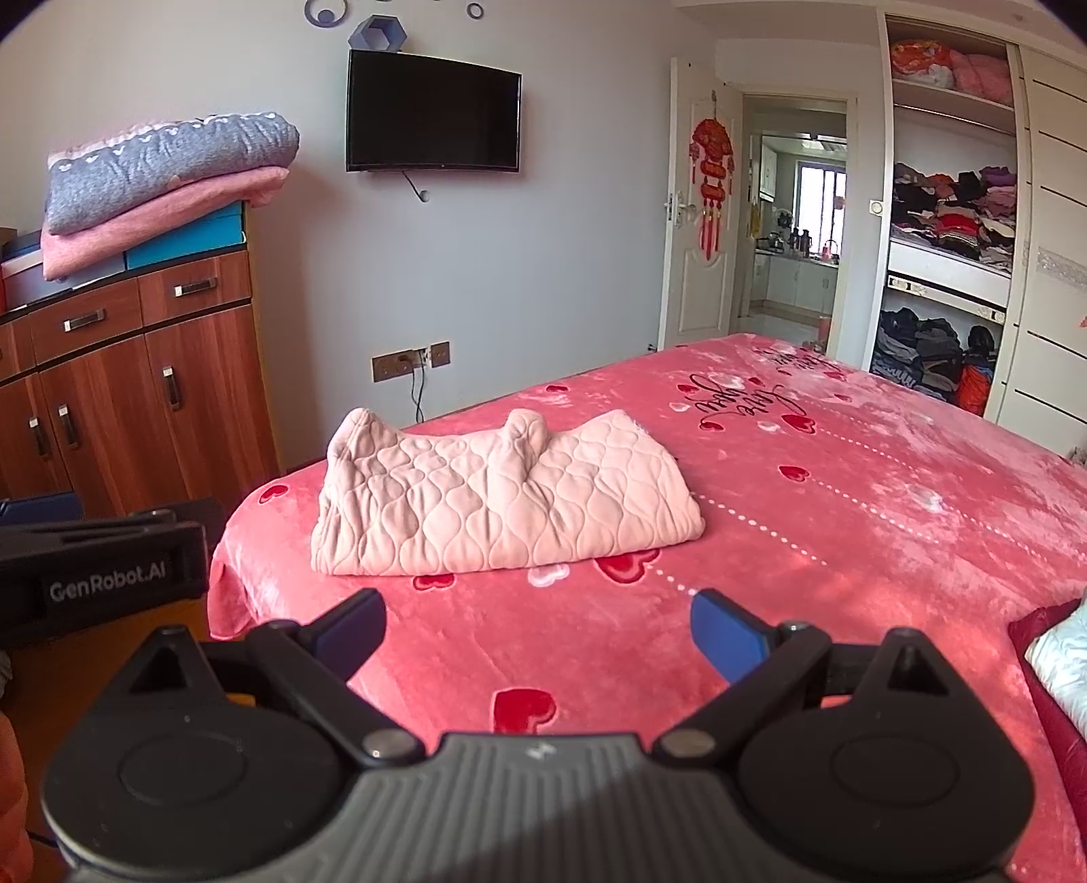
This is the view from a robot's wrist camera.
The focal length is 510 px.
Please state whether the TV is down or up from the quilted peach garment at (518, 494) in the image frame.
up
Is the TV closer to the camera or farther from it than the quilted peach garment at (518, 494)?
farther
